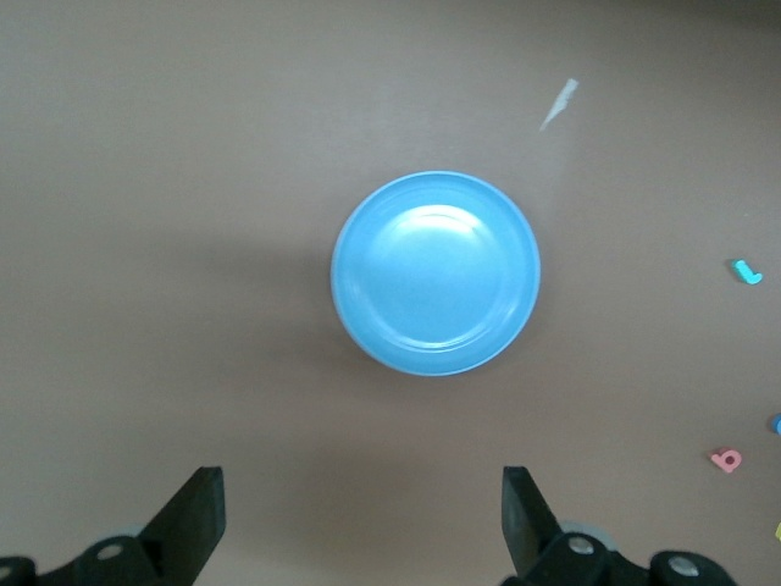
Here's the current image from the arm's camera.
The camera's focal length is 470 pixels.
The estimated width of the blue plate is 0.20 m.
